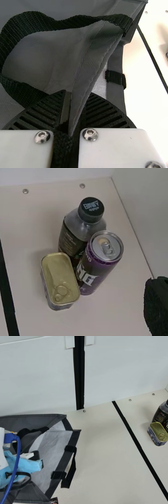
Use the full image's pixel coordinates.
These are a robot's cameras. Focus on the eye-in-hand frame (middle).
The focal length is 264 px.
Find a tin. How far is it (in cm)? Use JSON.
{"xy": [59, 279], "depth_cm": 47.8}
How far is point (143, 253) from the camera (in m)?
0.598
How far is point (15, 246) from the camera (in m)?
0.541
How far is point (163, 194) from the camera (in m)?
0.503
